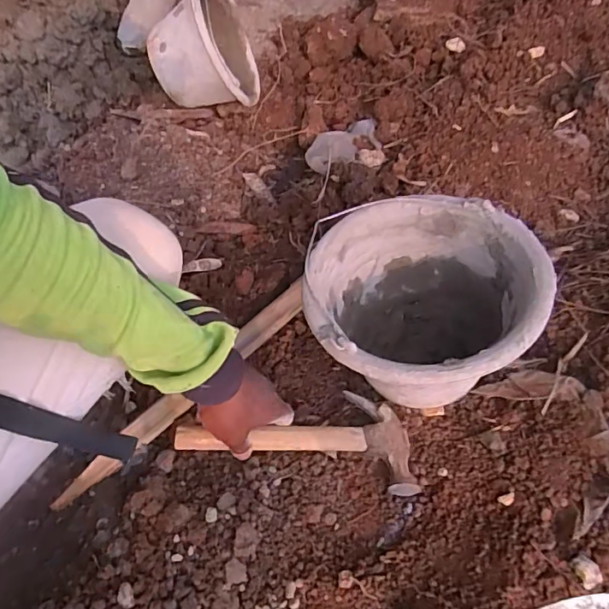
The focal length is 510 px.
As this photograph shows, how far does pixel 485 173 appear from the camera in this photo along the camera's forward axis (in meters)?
0.861

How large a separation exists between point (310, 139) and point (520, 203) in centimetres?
45.3

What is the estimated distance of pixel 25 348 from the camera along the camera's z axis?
0.403m

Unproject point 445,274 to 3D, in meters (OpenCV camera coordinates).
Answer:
(0.184, -0.040, 0.664)

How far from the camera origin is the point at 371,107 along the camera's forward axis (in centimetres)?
110.5

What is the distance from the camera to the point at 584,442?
1.789 feet

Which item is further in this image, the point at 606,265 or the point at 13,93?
the point at 13,93

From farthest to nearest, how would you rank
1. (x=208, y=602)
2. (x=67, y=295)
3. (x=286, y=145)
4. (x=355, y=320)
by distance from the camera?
(x=286, y=145), (x=355, y=320), (x=208, y=602), (x=67, y=295)

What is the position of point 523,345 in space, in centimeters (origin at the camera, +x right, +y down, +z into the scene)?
(20.0, 3.7, 46.6)

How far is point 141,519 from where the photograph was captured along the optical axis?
0.533m

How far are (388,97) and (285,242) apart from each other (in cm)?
44.6

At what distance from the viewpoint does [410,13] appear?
1187 mm

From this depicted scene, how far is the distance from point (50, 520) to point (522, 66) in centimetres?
107.8

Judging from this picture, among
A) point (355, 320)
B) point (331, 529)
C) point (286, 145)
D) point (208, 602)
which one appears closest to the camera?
point (208, 602)

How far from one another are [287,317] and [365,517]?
270 mm

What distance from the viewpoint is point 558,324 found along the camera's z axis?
0.671 metres

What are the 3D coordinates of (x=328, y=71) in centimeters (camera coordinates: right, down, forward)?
(5.6, -55.6, 121.5)

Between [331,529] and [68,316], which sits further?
[331,529]

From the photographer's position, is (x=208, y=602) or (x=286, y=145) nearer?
(x=208, y=602)

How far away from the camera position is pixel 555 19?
1.020m

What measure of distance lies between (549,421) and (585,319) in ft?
0.569

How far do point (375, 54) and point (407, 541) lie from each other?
1.040m

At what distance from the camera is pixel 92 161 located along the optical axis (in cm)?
95.0
